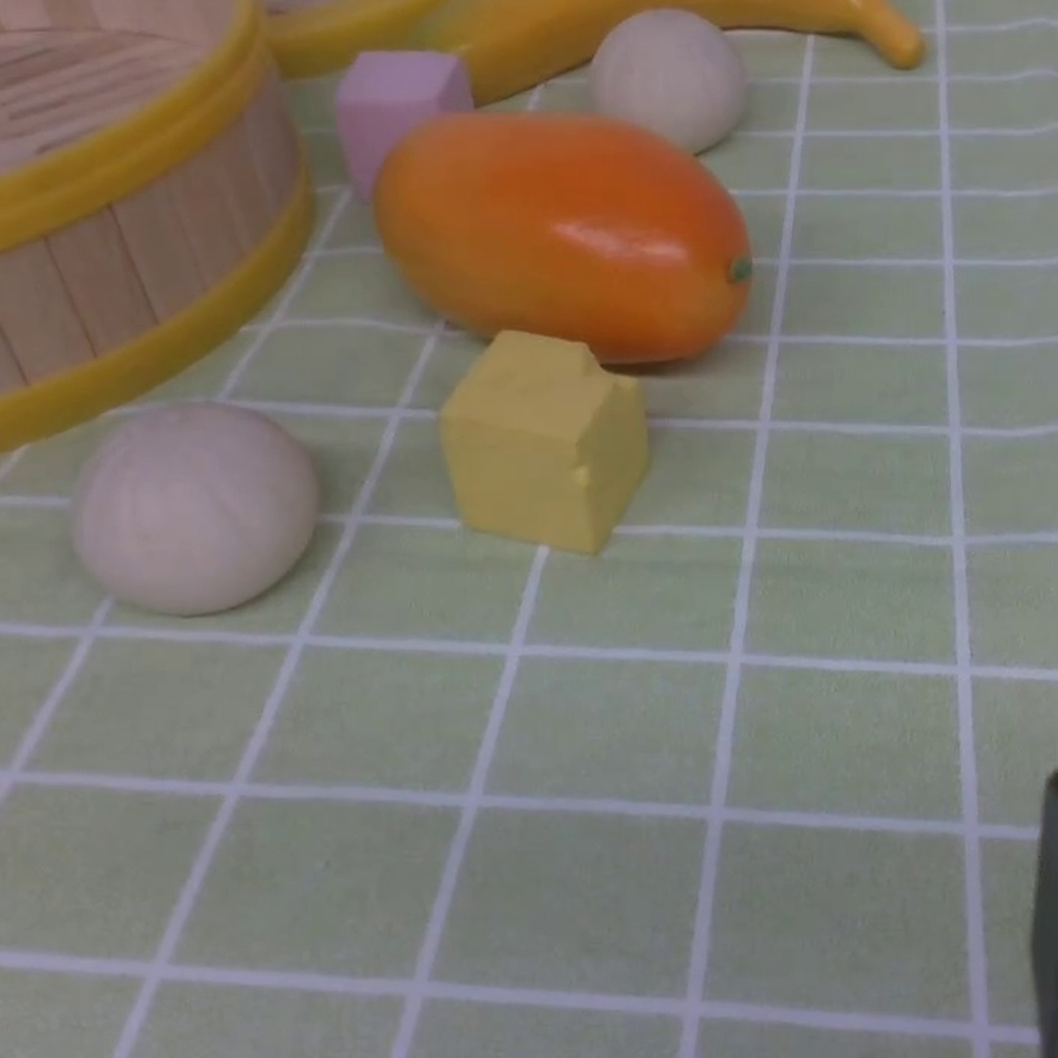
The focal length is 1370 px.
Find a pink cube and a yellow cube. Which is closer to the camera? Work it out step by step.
Pink cube: pixel (402, 88), depth ≈ 42.2 cm
Yellow cube: pixel (543, 417), depth ≈ 30.2 cm
Depths: 30.2 < 42.2
Answer: yellow cube
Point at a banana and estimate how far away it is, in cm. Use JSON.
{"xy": [529, 20], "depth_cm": 48.7}
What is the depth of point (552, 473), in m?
0.305
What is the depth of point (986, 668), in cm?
28.7
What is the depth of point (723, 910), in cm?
25.0
